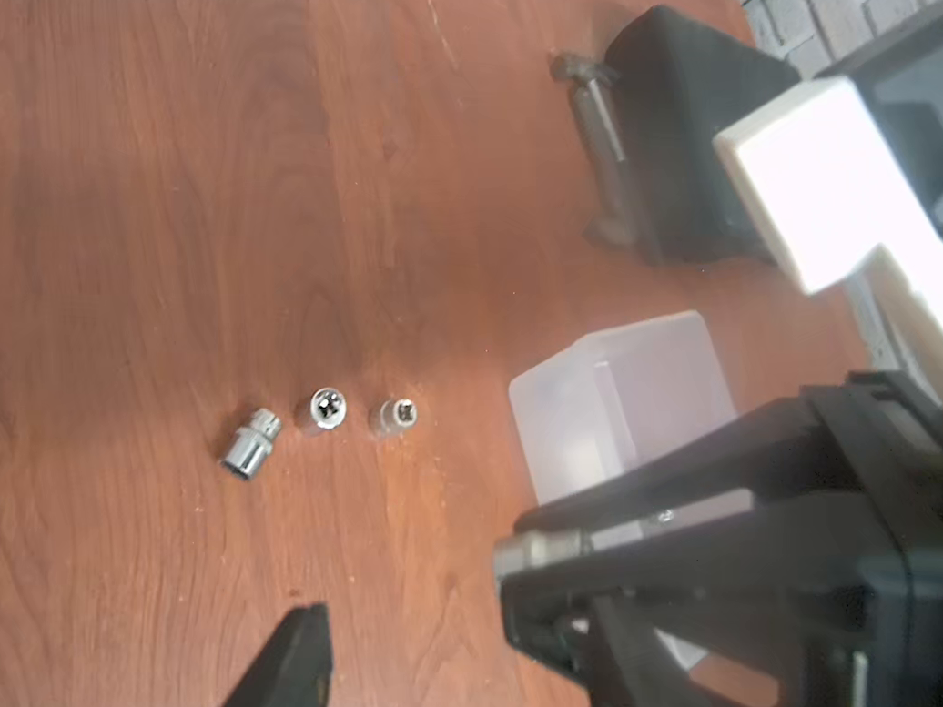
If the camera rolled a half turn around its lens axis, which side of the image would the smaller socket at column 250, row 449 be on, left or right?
right

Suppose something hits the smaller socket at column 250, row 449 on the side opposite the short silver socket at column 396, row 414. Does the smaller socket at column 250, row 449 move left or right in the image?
right

